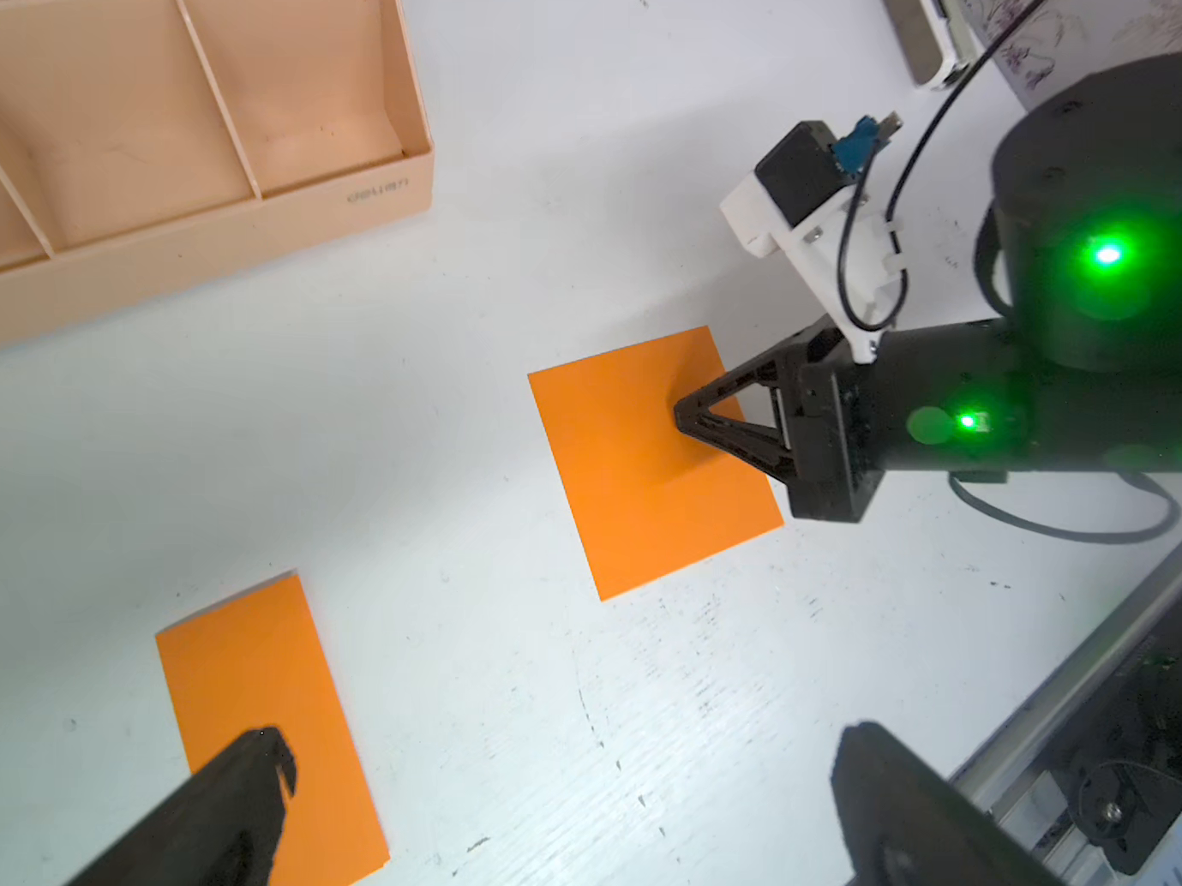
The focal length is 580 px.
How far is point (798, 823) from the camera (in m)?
0.290
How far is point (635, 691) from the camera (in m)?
0.286
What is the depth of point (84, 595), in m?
0.240
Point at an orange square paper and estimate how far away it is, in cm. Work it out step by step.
Position in the image: (669, 499)
Edges: (621, 350), (692, 563)
Apparent size = sqrt((692 - 621)^2 + (563 - 350)^2) = 225 px
True size ≈ 11.7 cm
Depth = focal length * true size / apparent size = 580 * 11.7 / 225 = 30.2 cm
